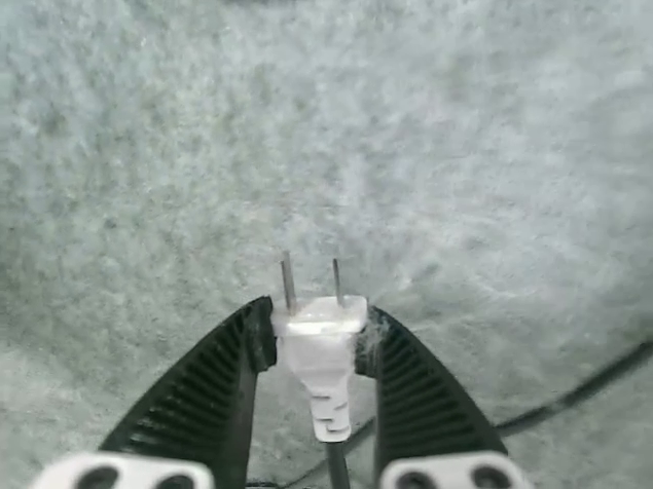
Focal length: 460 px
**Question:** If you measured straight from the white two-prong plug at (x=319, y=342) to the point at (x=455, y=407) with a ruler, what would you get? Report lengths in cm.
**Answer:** roughly 4.0 cm

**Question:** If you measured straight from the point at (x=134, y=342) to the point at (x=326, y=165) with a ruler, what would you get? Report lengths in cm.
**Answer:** roughly 12.4 cm

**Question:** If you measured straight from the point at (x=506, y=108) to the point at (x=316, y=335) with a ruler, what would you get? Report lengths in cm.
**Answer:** roughly 8.3 cm

